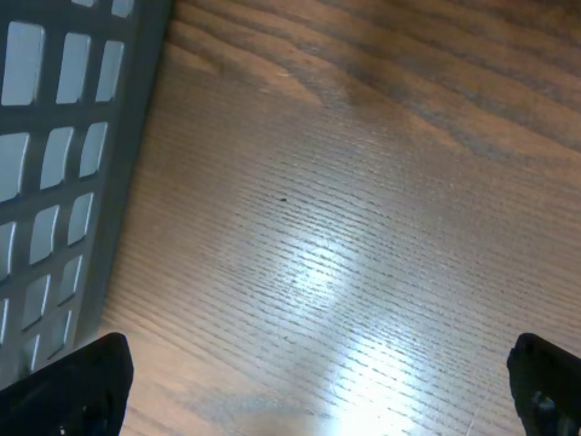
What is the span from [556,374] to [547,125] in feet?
0.467

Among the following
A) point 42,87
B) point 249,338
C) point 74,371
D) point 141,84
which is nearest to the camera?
point 74,371

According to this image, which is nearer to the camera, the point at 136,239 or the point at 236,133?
the point at 236,133

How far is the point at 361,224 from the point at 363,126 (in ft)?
0.171

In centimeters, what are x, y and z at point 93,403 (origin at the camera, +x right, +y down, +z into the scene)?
(-4.2, 4.0, 8.7)

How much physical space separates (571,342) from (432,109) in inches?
5.60

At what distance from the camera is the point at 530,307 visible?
19.7cm

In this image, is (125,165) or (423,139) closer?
(423,139)

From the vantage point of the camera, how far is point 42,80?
13.8 cm

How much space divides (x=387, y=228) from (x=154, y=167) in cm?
14.2

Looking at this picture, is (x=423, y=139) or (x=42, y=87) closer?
(x=42, y=87)

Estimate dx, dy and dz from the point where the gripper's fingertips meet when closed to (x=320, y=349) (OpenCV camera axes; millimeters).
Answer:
(13, 47, 145)

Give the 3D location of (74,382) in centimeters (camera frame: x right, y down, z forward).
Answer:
(-4.3, 3.2, 8.0)

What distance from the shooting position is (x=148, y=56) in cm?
20.4

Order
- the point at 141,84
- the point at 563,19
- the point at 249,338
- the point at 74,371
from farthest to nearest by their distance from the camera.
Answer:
the point at 249,338, the point at 141,84, the point at 563,19, the point at 74,371

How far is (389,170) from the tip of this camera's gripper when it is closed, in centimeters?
12.9

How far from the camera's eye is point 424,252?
0.206 meters

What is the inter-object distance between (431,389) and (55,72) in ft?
0.786

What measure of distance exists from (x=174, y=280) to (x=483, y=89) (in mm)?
209

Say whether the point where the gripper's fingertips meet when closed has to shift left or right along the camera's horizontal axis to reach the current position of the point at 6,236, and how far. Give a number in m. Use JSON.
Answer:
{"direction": "left", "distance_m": 0.113}

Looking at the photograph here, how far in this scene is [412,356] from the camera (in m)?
0.224

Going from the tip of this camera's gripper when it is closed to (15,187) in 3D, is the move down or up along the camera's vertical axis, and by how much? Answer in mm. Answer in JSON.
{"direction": "up", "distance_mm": 45}

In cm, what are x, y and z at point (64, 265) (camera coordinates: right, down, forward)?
(-11.1, 2.4, 20.1)

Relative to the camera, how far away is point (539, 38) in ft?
0.545

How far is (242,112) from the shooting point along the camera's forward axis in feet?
0.707

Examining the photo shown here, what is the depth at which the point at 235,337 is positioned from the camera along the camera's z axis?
25.6cm

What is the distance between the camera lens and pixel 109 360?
92mm
